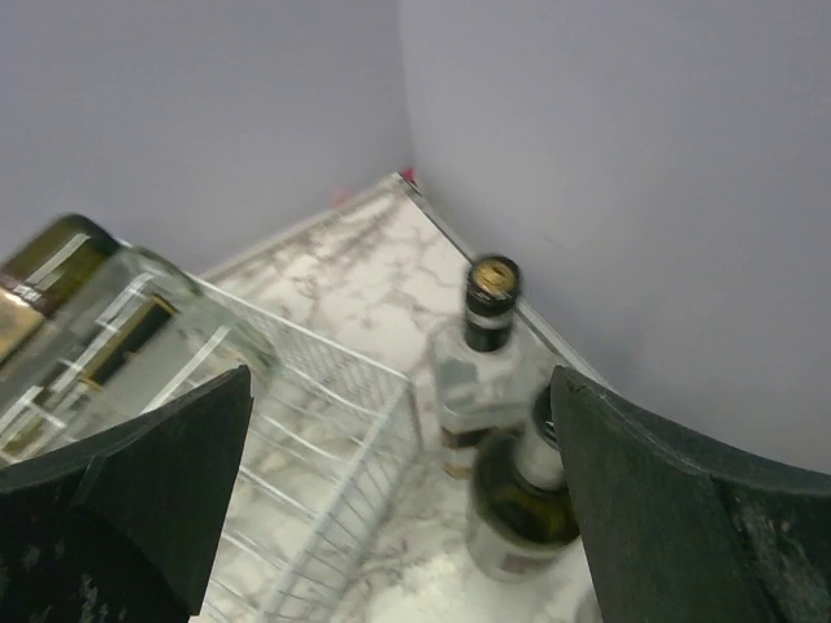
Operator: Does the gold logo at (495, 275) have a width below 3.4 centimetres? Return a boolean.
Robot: True
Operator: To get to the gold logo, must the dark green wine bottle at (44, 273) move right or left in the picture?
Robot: Right.
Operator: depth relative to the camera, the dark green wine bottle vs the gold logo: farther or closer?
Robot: Farther.
